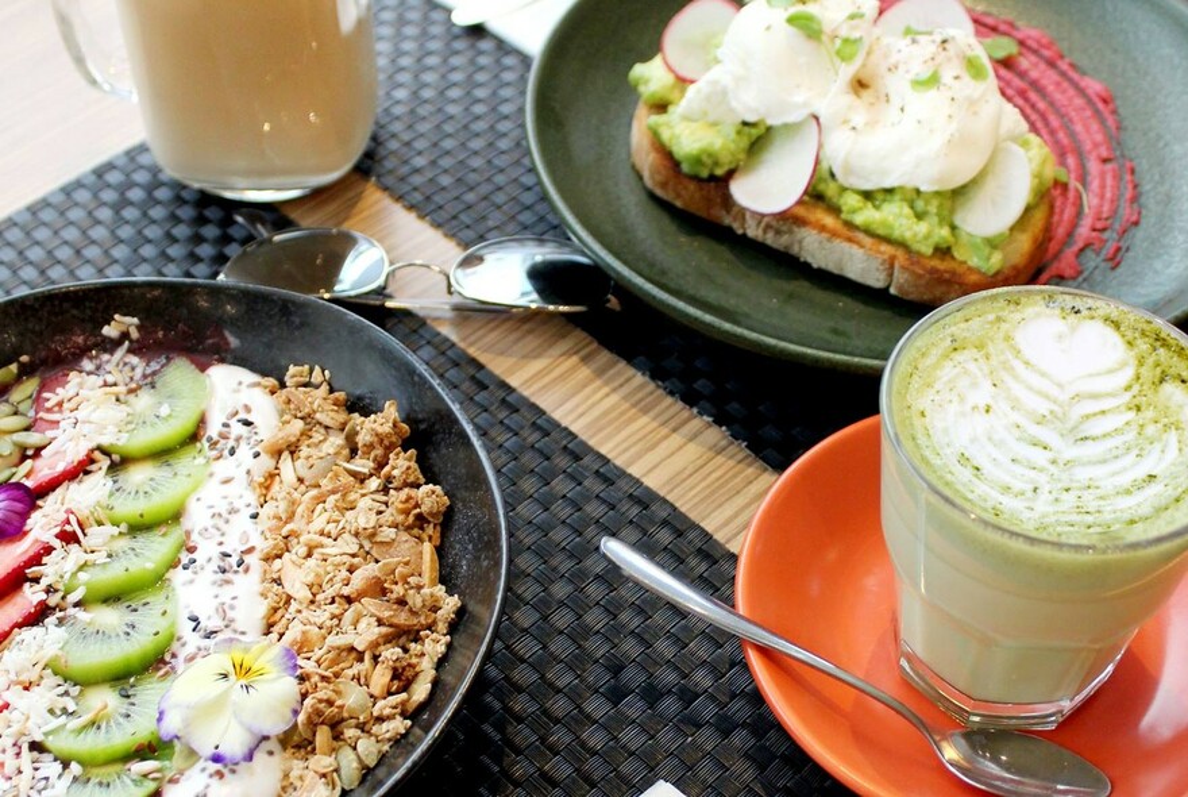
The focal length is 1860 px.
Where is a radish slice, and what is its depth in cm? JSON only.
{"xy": [778, 168], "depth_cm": 61.8}
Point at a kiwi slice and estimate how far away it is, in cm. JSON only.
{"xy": [111, 723], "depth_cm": 47.3}
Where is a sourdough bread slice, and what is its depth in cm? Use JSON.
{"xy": [833, 233], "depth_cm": 60.7}
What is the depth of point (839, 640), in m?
0.506
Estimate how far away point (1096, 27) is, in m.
0.676
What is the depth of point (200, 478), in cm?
52.3
